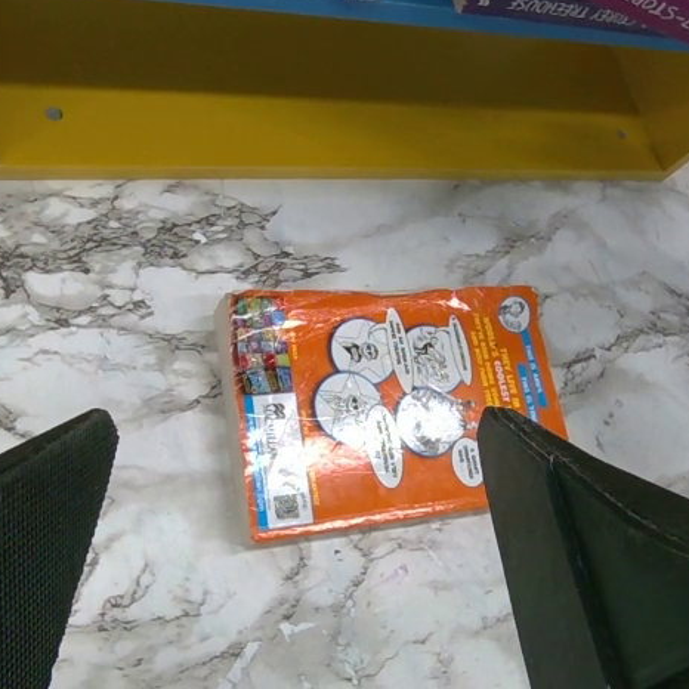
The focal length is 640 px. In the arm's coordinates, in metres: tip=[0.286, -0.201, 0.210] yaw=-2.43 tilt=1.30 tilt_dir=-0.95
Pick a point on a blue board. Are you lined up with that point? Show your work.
Blue board: at (410, 9)
Going straight down, the gripper lands at: (191, 528)
Error right in the image ≈ 0.067 m
Error up in the image ≈ 0.219 m
Image right, in the arm's axes = (cos(yaw), sin(yaw)) = (cos(-2.43), sin(-2.43)) = (-0.757, -0.653)
Image up, in the arm's axes = (-sin(yaw), cos(yaw)) = (0.653, -0.757)
Move = error right × image right + error up × image up = 0.067 × (-0.757, -0.653) + 0.219 × (0.653, -0.757) = (0.092, -0.210) m
Goal = tip + move = (0.286, -0.201) + (0.092, -0.210) = (0.378, -0.411) m
Distance to move = √(0.092² + (-0.210)²) = 0.229 m
Lined up (within 0.02 m)? 0.229 ≥ 0.02, so no
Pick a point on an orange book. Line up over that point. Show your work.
Orange book: at (365, 374)
Going straight down, the gripper lands at: (191, 528)
Error right in the image ≈ 0.085 m
Error up in the image ≈ 0.081 m
Image right, in the arm's axes = (cos(yaw), sin(yaw)) = (cos(-2.43), sin(-2.43)) = (-0.757, -0.653)
Image up, in the arm's axes = (-sin(yaw), cos(yaw)) = (0.653, -0.757)
Move = error right × image right + error up × image up = 0.085 × (-0.757, -0.653) + 0.081 × (0.653, -0.757) = (-0.011, -0.117) m
Goal = tip + move = (0.286, -0.201) + (-0.011, -0.117) = (0.275, -0.318) m
Distance to move = √((-0.011)² + (-0.117)²) = 0.118 m
Lined up to begin with (within 0.02 m)? 0.118 ≥ 0.02, so no
